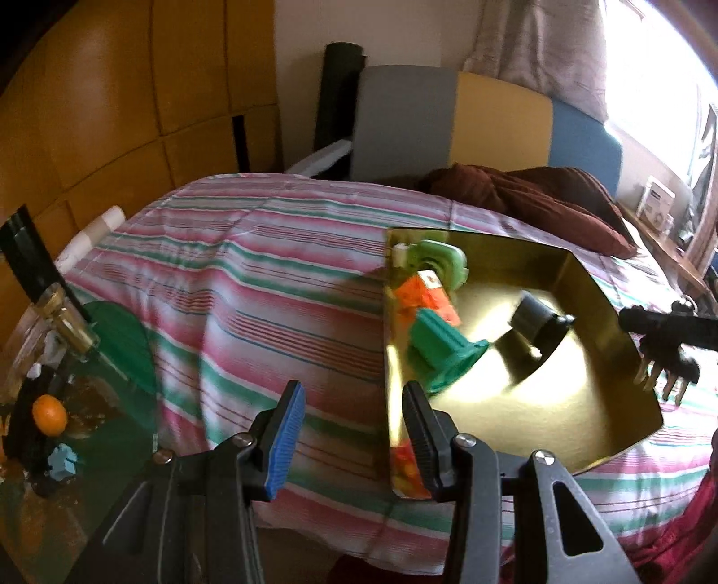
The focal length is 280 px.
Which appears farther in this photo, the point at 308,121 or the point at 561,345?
the point at 308,121

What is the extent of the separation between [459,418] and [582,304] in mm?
247

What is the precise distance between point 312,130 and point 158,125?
2.709 ft

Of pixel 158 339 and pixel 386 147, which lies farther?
pixel 386 147

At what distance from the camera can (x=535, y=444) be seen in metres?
0.182

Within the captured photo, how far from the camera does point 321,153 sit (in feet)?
2.629

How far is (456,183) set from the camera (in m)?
0.482

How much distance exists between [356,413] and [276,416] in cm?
13.4

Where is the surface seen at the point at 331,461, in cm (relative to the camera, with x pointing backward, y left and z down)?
(-18.4, 1.6, 10.9)

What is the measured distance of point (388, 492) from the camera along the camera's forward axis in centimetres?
16.7

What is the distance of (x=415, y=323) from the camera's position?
225 mm

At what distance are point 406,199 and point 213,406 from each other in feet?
1.520

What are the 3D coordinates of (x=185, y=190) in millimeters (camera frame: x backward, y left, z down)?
(-604, 463, -341)

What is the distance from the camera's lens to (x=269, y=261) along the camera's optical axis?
35.6cm

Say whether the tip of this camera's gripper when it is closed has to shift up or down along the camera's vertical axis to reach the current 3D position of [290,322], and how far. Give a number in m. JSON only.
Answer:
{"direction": "up", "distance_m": 0.026}

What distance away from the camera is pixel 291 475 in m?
0.176

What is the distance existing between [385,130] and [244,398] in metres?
1.032

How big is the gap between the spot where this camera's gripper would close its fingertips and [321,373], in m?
0.112

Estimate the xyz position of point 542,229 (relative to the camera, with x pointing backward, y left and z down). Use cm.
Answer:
(-44.6, -38.5, -17.1)

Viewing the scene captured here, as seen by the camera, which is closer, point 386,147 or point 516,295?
point 516,295

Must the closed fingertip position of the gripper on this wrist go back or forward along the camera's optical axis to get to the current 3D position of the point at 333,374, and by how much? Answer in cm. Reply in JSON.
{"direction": "forward", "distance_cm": 10.6}

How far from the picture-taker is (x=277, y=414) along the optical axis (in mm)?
89

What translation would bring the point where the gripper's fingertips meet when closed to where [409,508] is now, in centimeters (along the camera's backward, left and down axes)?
(-2.8, -4.0, 10.3)

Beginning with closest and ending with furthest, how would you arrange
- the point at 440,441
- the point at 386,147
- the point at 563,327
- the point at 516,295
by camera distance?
the point at 440,441
the point at 563,327
the point at 516,295
the point at 386,147

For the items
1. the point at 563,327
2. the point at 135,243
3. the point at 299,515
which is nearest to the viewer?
the point at 299,515

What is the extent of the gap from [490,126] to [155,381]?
1138mm

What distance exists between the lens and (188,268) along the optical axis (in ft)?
1.154
